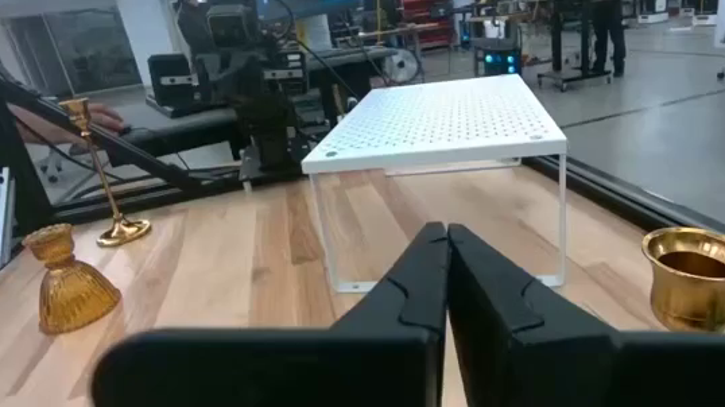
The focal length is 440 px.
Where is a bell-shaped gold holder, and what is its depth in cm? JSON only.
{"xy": [78, 297], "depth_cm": 42.4}
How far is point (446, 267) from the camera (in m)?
0.081
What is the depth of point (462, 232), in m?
0.098
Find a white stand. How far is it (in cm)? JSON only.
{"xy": [475, 119], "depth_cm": 43.0}
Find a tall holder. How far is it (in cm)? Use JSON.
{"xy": [127, 231], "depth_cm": 60.1}
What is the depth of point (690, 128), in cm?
323.2
